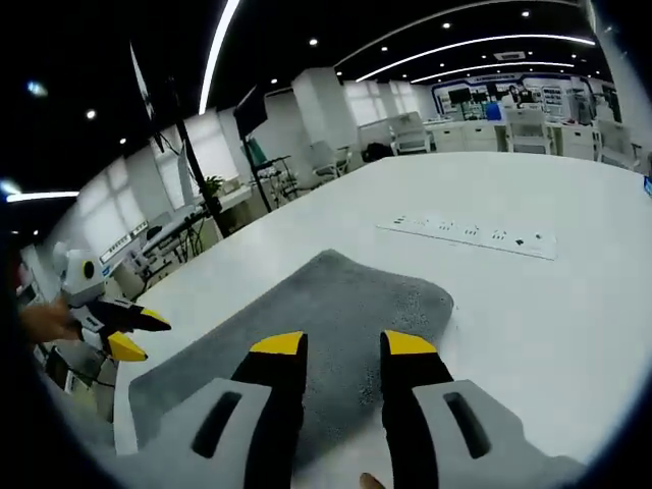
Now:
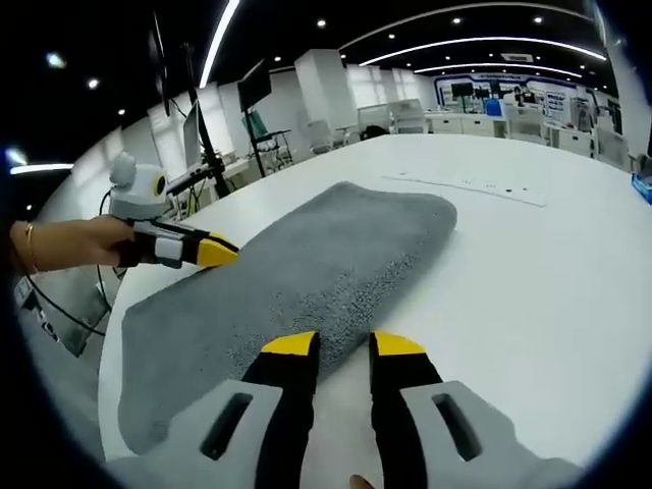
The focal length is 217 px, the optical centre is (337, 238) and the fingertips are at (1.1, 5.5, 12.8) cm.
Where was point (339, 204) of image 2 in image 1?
[324, 281]
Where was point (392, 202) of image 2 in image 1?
[381, 282]
